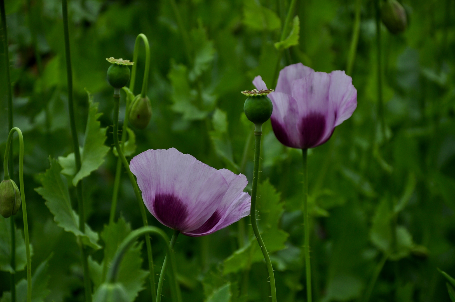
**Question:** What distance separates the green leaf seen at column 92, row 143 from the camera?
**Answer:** 593mm

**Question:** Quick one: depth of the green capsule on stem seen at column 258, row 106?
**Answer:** 463mm

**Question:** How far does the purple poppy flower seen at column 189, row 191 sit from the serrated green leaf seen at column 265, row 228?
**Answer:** 165mm

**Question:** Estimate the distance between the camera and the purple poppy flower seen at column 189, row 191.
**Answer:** 483mm

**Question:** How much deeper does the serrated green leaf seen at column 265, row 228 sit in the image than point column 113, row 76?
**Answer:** 120mm

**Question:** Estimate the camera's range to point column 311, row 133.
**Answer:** 558mm

